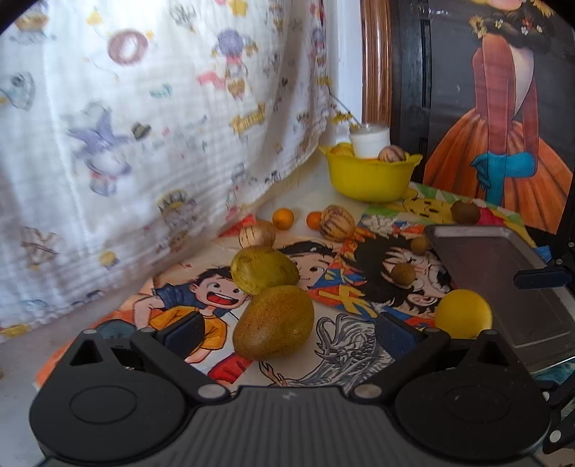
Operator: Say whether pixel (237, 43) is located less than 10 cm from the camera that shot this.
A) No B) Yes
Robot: A
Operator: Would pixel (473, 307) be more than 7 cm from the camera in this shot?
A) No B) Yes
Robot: B
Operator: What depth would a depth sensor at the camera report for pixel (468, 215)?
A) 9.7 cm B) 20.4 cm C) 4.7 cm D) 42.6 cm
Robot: D
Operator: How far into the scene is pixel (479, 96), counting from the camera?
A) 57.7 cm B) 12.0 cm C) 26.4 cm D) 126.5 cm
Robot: A
